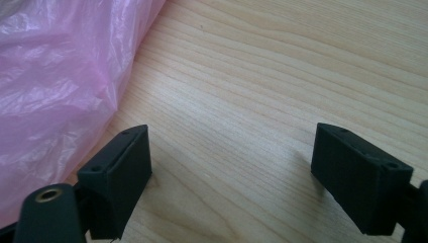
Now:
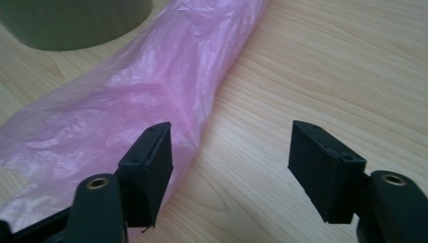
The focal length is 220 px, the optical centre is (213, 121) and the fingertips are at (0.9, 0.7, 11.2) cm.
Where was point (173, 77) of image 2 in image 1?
[83, 23]
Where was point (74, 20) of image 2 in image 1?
out of view
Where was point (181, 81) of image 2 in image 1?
[93, 27]
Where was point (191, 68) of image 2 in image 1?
[104, 7]
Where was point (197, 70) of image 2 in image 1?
[110, 8]
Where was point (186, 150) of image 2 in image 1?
[97, 114]
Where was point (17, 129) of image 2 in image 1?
out of view
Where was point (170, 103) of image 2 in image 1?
[80, 58]
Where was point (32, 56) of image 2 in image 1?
out of view
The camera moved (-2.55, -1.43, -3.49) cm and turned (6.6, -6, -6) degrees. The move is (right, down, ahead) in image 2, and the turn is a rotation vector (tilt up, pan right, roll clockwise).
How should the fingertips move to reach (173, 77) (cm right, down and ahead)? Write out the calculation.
Match in image 1: (83, 23)
Lens distortion: small
Corrected for the turn = (83, 23) rotated by (-6.6, 6, 6) degrees = (126, 45)
Shift in x = 126 − 173 = -47 px
Pixels from centre = 126 − 213 = -87 px
Depth = (focal length × move right − pixels from centre × move ahead) ÷ shift = (220 × (-2.55) − (-87) × (-3.49)) ÷ (-47) = (-561 − 303.63) ÷ (-47) = -864.63 ÷ (-47) = 18.4 cm
Right of the camera = (x − centre x) × depth ÷ focal length = (173 − 213) × 18.4 ÷ 220 = -3.3 cm
Down from the camera = (y − centre y) × depth ÷ focal length = (77 − 121) × 18.4 ÷ 220 = -3.7 cm
From the fingertips = (right, down, depth) − fingertips = (-3.3, -3.7, 18.4) − (0.9, 0.7, 11.2) = (-4.2, -4.4, 7.2) cm
Between the fingers? no
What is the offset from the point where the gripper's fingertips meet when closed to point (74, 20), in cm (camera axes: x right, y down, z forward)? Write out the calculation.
Match in image 1: out of view, so can't triangulate
Estimated depth ≈ 20.1 cm
Right of the camera ≈ -12.9 cm
Down from the camera ≈ -9.3 cm
From the fingertips = (right, down, depth) − fingertips = (-12.9, -9.3, 20.1) − (0.9, 0.7, 11.2) = (-13.8, -10.0, 8.9) cm
Between the fingers? no
